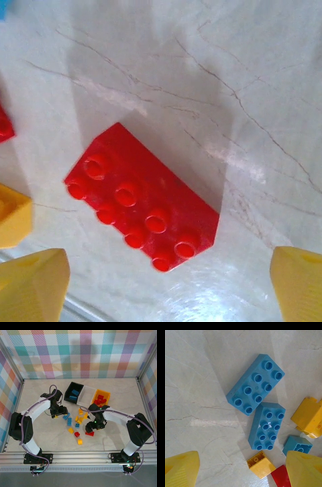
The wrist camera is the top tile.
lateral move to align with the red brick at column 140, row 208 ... 0.4 in left
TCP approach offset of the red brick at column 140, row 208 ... 0.8 in
